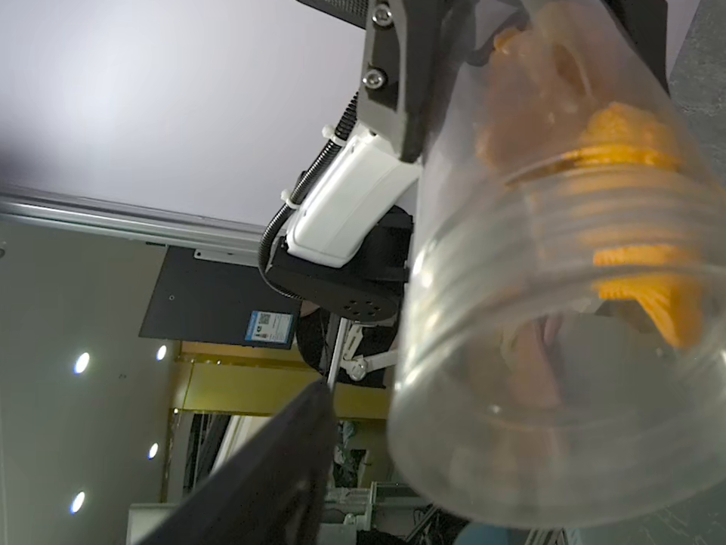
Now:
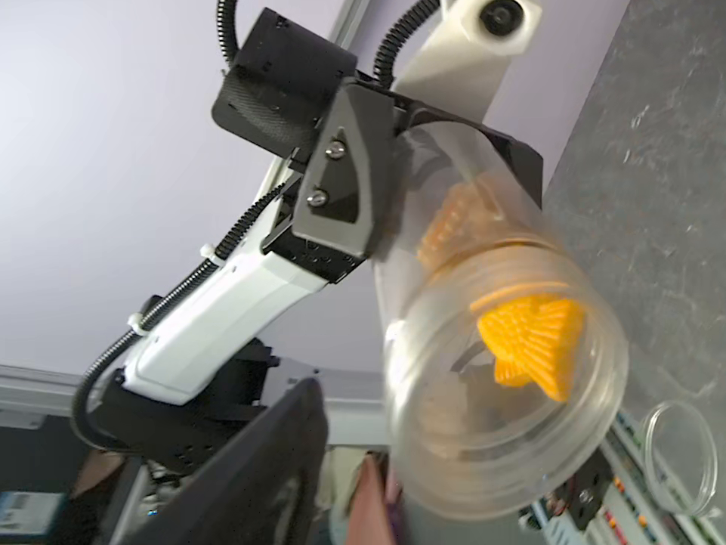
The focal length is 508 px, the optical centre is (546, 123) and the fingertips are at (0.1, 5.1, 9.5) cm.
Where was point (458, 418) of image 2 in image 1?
[545, 385]
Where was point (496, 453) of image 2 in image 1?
[600, 442]
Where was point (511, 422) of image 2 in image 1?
[613, 400]
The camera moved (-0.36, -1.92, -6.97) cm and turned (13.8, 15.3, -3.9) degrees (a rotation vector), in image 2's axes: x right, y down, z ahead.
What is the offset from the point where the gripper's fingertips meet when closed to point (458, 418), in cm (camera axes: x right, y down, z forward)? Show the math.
In image 1: (545, 385)
Lens distortion: small
With the camera's turn undone = (545, 385) rotated by (-13.8, -15.3, 3.9) degrees = (365, 579)
Shift in y = 579 - 418 = 161 px
Pixels from centre = 579 - 123 = 456 px
Depth = (focal length * move down - pixels from centre * move ahead) / shift = (508 * (-1.92) - 456 * (-6.97)) / 161 = (-975.36 - (-3178.32)) / 161 = 2202.96 / 161 = 13.7 cm
Right of the camera ~ -2.4 cm
Down from the camera ~ 7.4 cm
From the fingertips = (right, down, depth) - fingertips = (-2.4, 7.4, 13.7) - (0.1, 5.1, 9.5) = (-2.5, 2.3, 4.2) cm
Would the fingertips close on that exact spot? no
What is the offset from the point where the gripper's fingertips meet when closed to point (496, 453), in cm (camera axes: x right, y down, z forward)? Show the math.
In image 1: (600, 442)
Lens distortion: small
With the camera's turn undone = (600, 442) rotated by (-13.8, -15.3, 3.9) degrees = (428, 654)
Shift in y = 654 - 453 = 201 px
Pixels from centre = 654 - 123 = 531 px
Depth = (focal length * move down - pixels from centre * move ahead) / shift = (508 * (-1.92) - 531 * (-6.97)) / 201 = (-975.36 - (-3701.07)) / 201 = 2725.71 / 201 = 13.6 cm
Right of the camera ~ -1.3 cm
Down from the camera ~ 8.3 cm
From the fingertips = (right, down, depth) - fingertips = (-1.3, 8.3, 13.6) - (0.1, 5.1, 9.5) = (-1.4, 3.2, 4.1) cm
Would the fingertips close on that exact spot? no
